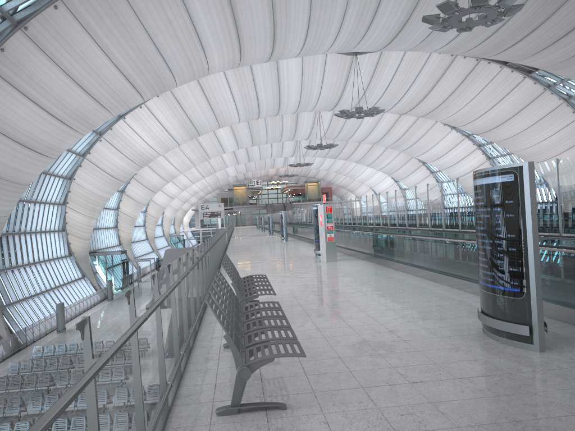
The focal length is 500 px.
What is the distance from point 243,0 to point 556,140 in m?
35.8

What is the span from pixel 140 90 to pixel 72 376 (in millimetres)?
27843

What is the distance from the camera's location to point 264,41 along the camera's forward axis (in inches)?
1089

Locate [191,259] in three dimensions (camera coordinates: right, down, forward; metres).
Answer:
(-1.46, 0.67, 7.55)

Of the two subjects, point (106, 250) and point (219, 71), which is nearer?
point (219, 71)

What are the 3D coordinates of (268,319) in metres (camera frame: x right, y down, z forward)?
(-0.19, 1.04, 4.99)

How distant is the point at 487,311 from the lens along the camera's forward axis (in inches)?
218

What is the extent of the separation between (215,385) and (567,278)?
14.6 ft

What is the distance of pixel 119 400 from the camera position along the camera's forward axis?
9.33 feet

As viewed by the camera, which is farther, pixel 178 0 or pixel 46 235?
pixel 46 235

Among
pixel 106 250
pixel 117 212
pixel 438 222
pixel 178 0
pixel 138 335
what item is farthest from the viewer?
pixel 117 212

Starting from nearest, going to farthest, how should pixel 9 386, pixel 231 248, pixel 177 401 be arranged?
pixel 9 386, pixel 177 401, pixel 231 248

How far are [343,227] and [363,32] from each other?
12142mm

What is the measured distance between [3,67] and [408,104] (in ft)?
115

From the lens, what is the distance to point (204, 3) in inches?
926

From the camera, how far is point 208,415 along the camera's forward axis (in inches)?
149

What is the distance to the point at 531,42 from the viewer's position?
30.1 meters

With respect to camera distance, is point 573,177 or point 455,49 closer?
point 573,177

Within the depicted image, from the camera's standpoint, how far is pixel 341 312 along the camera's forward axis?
24.5ft

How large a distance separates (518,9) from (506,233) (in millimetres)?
18610

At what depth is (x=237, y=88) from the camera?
41499mm

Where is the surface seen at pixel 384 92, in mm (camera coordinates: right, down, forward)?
(8767, -11155, 45070)

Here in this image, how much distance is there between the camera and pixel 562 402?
11.9 feet
